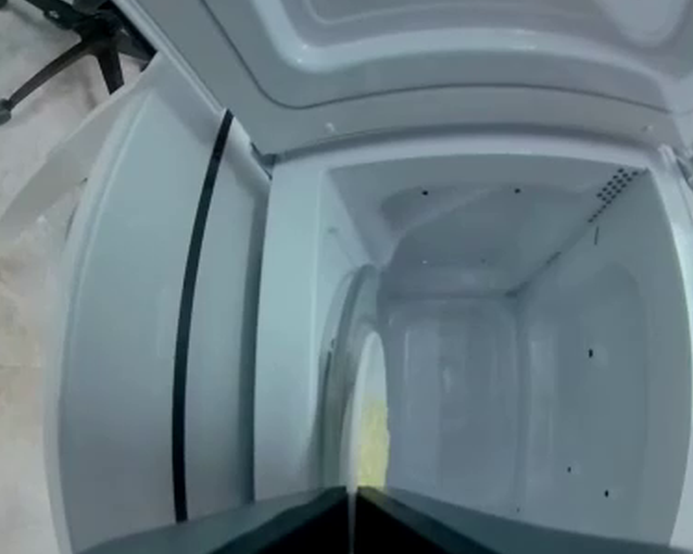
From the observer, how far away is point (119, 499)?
0.082 meters

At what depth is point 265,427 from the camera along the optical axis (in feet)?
0.397

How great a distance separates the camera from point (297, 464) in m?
0.114

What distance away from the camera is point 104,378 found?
98 mm

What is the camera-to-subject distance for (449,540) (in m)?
0.045

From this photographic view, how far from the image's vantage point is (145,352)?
0.111 m
